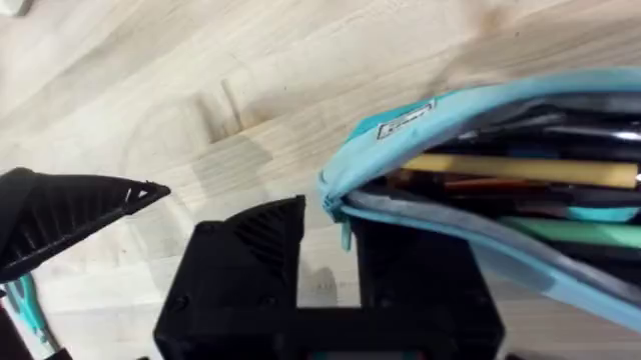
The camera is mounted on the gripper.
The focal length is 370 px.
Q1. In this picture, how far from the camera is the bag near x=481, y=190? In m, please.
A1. approx. 0.208 m

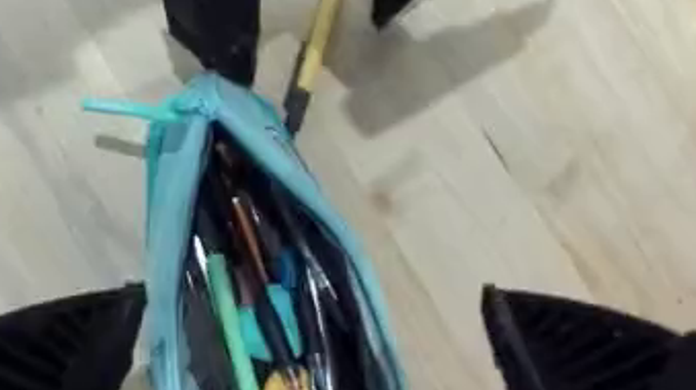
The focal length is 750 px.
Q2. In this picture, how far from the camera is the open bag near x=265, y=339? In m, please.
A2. approx. 0.394 m

